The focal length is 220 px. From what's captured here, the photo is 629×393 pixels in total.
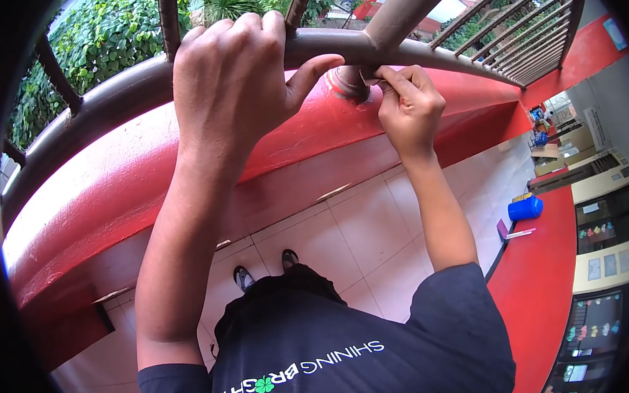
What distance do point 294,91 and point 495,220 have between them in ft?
10.432

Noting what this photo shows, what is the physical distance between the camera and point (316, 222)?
4.915 feet

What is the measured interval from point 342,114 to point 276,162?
110 millimetres

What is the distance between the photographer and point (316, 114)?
0.818 feet

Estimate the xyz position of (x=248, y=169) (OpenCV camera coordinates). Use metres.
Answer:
(-0.066, -0.026, 0.208)

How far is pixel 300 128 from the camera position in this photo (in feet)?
0.780

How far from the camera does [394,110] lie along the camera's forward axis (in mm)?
232

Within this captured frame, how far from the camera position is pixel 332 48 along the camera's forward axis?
175 millimetres

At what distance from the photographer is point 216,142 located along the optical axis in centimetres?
13.6

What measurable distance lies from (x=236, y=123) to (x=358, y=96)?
7.64 inches

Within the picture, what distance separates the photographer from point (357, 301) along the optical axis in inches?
57.17

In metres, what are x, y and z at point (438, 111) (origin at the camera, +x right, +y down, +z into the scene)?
(0.139, -0.098, 0.203)

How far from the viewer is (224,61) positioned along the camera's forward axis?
0.111 m

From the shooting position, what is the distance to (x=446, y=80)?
1.310ft

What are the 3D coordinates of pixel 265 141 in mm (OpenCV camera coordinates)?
(-53, -58, 223)
